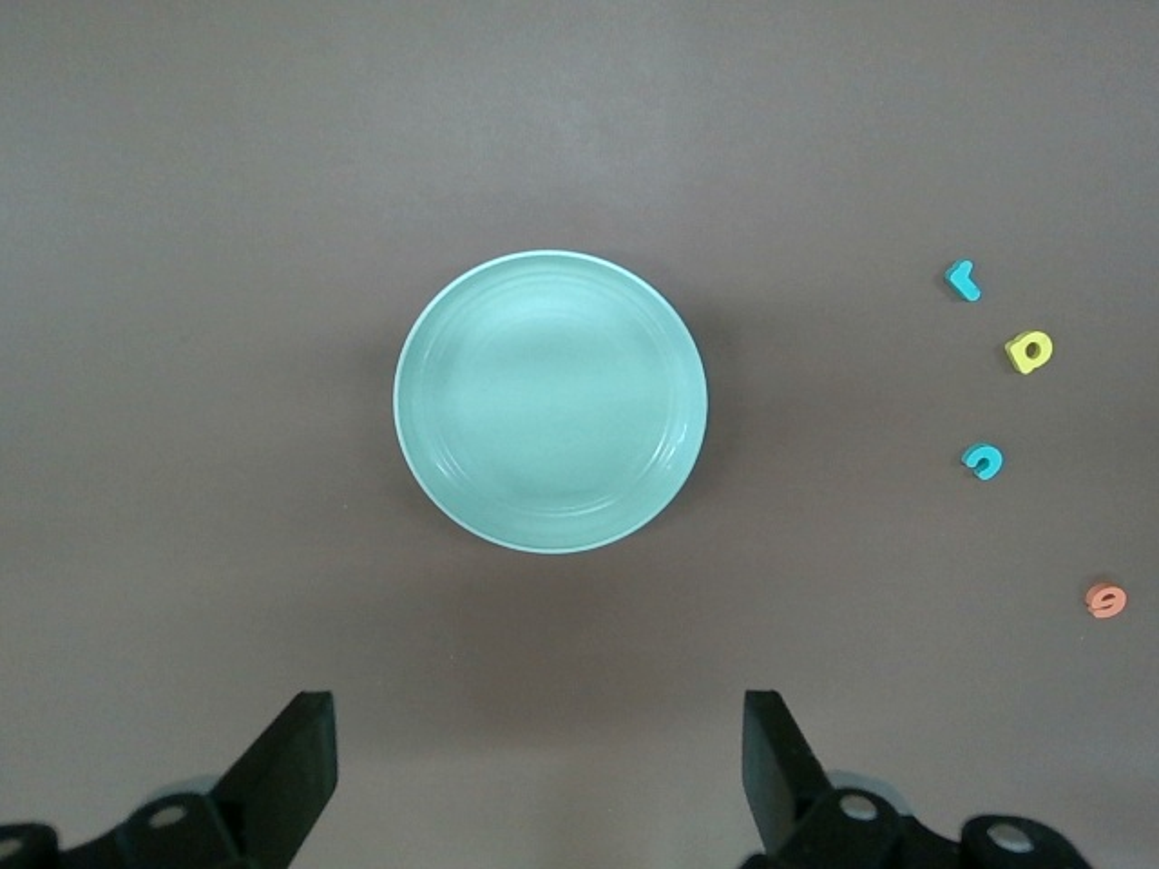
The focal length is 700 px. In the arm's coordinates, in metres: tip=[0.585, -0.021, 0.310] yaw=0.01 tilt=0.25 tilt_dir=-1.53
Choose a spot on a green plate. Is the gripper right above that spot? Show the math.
Green plate: pixel (553, 393)
Going straight down, the gripper lands at: (564, 381)
Offset right in the image ≈ -0.007 m
Offset up in the image ≈ -0.009 m
Image right, in the arm's axes = (cos(yaw), sin(yaw)) = (cos(0.01), sin(0.01)) = (1.000, 0.010)
Image up, in the arm's axes = (-sin(yaw), cos(yaw)) = (-0.010, 1.000)
Move = offset right × image right + offset up × image up = -0.007 × (1.000, 0.010) + (-0.009) × (-0.010, 1.000) = (-0.007, -0.009) m
Target = tip + move = (0.585, -0.021) + (-0.007, -0.009) = (0.578, -0.030) m
Length of the move = √((-0.007)² + (-0.009)²) = 0.011 m
Lined up (within 0.02 m)? 0.011 < 0.02, so yes
